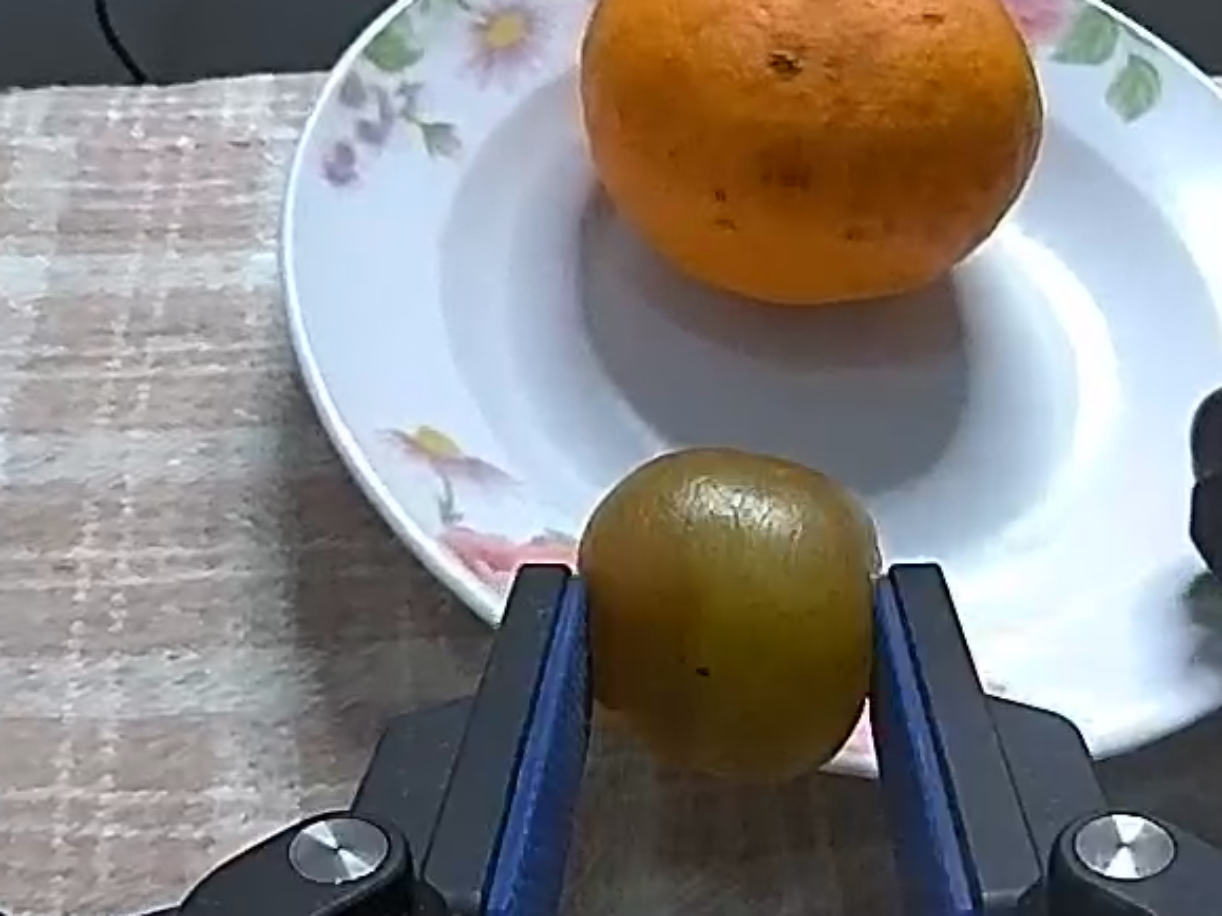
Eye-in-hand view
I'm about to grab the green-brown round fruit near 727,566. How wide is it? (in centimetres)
~2.6 cm
